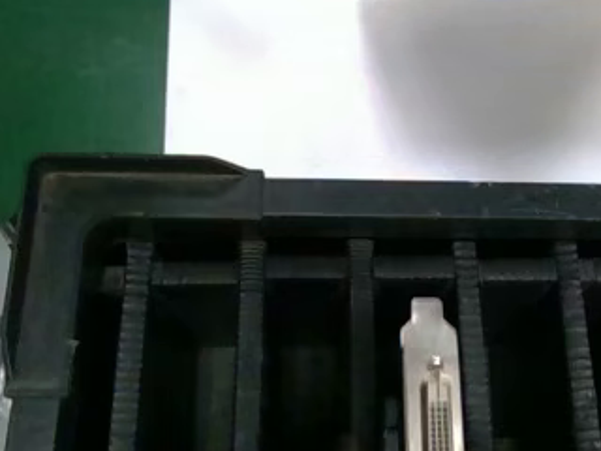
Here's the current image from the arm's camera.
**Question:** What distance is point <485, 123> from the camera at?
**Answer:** 42.9 cm.

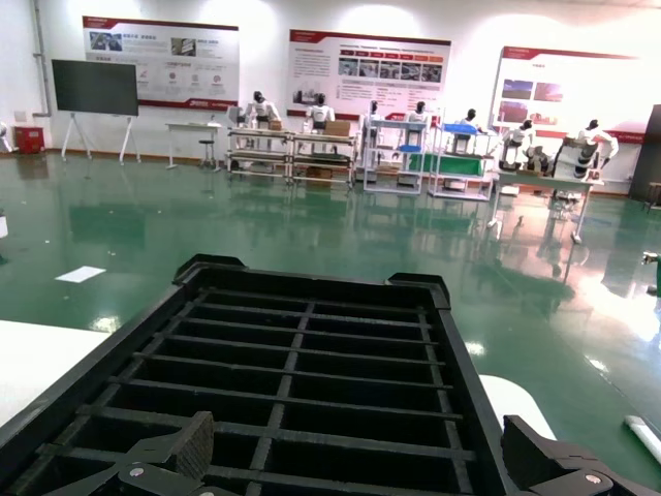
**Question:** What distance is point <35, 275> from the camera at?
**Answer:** 252.4 cm.

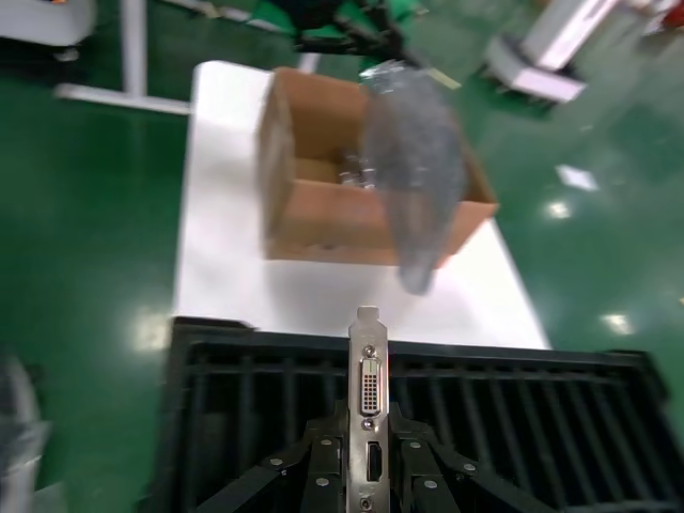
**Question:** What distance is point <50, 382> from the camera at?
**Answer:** 105.2 cm.

